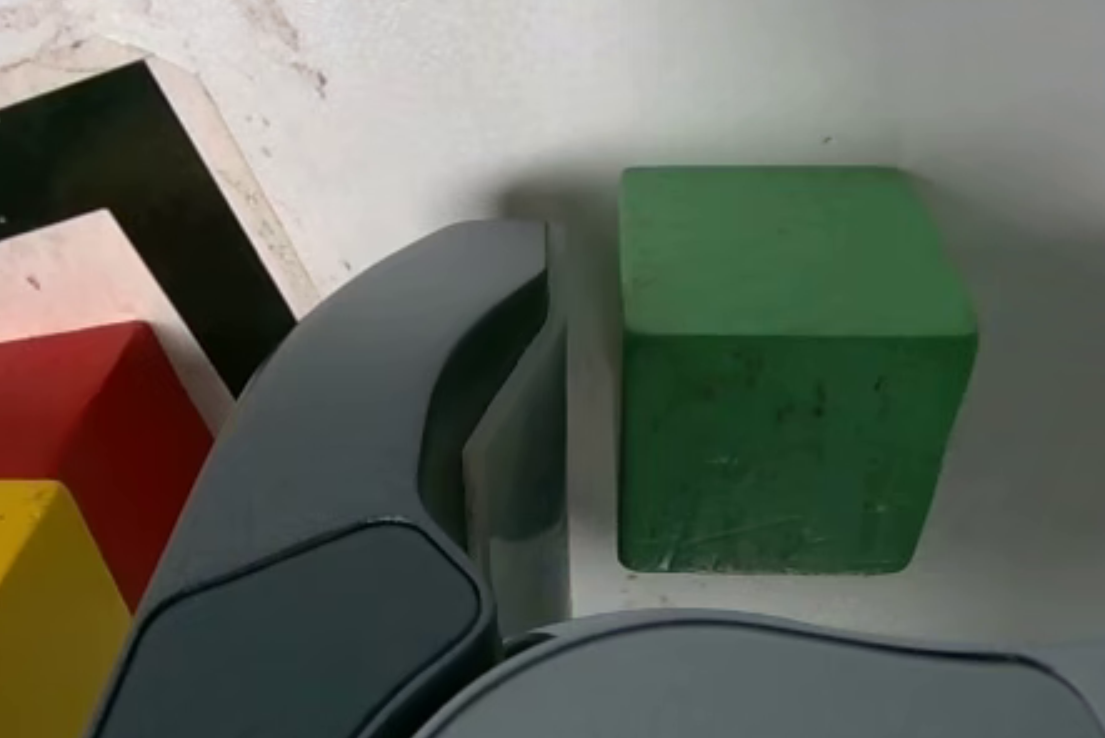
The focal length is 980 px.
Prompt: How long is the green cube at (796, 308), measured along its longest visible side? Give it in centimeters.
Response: 5.2 centimeters

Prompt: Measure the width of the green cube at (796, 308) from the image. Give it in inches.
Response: 1.4 inches

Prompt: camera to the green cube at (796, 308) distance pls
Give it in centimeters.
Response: 10.4 centimeters

